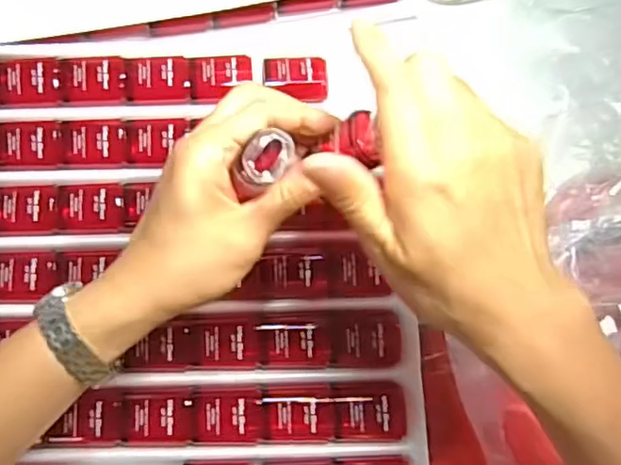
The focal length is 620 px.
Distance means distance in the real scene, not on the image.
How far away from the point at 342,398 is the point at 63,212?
0.648ft

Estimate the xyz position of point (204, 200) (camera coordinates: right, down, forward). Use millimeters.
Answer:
(-48, -15, 271)

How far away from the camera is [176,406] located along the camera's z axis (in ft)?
1.159

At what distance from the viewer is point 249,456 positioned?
1.174ft

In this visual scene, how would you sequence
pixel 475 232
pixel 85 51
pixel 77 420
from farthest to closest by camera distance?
1. pixel 85 51
2. pixel 77 420
3. pixel 475 232

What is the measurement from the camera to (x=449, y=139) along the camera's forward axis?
0.837ft

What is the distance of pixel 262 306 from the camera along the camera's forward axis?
1.199 feet

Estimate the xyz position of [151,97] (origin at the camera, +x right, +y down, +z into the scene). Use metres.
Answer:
(-0.102, -0.086, 0.375)

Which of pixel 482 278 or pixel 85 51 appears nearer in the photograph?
pixel 482 278

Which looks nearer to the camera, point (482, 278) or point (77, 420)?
point (482, 278)

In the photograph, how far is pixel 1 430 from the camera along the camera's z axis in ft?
0.860

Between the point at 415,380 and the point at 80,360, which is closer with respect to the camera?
the point at 80,360

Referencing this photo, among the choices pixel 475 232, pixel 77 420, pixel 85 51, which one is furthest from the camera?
pixel 85 51

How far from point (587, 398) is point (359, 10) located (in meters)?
0.273

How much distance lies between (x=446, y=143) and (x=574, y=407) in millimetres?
116

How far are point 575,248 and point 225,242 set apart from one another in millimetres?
224

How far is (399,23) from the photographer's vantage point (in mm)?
430

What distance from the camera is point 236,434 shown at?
0.356 m

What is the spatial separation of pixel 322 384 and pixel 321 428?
0.079 ft

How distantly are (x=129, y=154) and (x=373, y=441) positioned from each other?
223 millimetres

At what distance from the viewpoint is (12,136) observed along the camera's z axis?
0.358 m

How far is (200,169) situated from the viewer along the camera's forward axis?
26.9 cm

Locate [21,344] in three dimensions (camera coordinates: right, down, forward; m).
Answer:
(-0.133, 0.051, 0.271)
